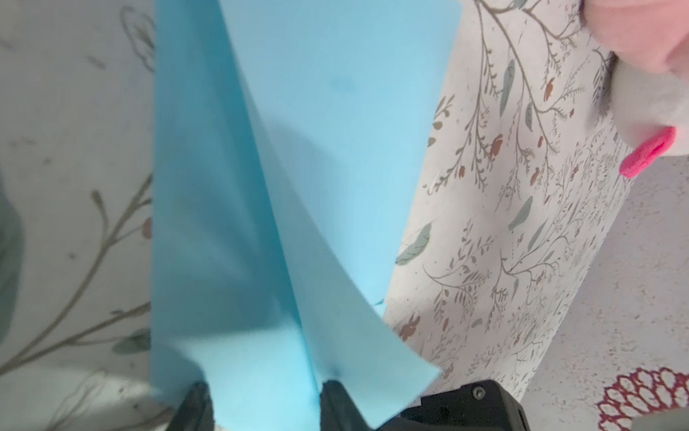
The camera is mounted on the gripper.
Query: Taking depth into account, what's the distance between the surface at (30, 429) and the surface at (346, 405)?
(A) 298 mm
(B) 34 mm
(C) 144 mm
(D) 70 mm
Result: (D)
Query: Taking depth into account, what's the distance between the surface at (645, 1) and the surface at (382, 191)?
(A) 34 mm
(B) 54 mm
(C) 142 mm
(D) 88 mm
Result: (C)
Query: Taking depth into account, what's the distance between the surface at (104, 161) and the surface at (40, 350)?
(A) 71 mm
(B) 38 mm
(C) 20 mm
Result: (B)
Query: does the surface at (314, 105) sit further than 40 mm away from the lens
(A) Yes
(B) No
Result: (A)
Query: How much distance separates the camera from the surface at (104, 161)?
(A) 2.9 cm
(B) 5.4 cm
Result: (B)
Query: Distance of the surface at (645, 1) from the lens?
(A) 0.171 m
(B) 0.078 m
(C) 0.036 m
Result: (A)
